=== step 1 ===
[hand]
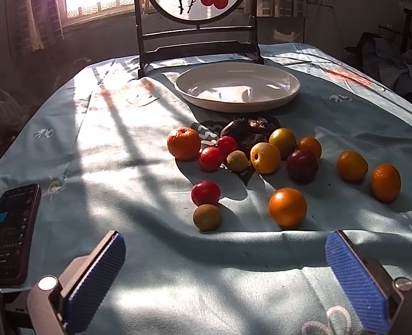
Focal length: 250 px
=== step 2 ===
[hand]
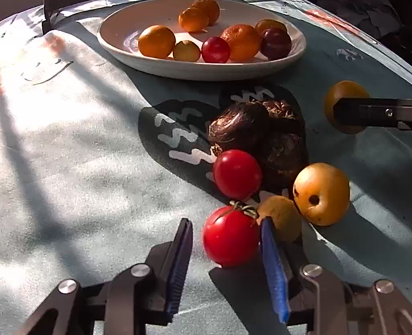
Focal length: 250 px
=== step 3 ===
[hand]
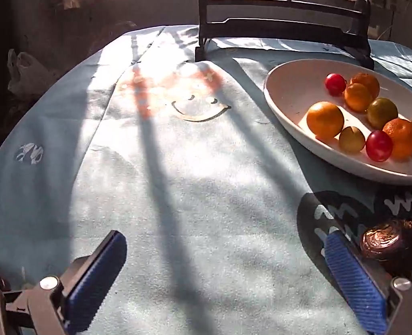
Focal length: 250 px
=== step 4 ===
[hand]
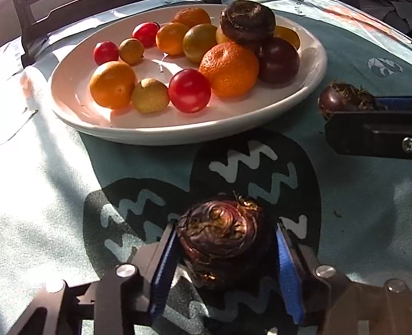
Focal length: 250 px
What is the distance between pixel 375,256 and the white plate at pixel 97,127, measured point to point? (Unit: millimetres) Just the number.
174
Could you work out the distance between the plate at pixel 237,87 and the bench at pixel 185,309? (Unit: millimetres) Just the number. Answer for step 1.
457
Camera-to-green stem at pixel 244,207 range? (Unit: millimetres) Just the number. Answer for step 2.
125
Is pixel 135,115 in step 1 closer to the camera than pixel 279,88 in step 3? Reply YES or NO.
NO.
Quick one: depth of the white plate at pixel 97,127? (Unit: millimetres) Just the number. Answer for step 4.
130
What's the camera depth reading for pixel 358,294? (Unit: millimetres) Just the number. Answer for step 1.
71
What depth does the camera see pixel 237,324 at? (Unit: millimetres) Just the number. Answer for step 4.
98
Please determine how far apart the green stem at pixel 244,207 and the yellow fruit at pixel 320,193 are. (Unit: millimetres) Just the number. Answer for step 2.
46
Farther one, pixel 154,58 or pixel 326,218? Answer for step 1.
pixel 154,58
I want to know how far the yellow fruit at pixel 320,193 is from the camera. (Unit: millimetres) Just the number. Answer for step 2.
130
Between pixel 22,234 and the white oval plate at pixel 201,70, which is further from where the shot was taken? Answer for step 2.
white oval plate at pixel 201,70
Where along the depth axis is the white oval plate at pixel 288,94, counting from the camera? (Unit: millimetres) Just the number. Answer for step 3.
290
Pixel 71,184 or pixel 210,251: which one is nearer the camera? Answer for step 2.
pixel 210,251
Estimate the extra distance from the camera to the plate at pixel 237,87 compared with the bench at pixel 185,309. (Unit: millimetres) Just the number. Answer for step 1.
350
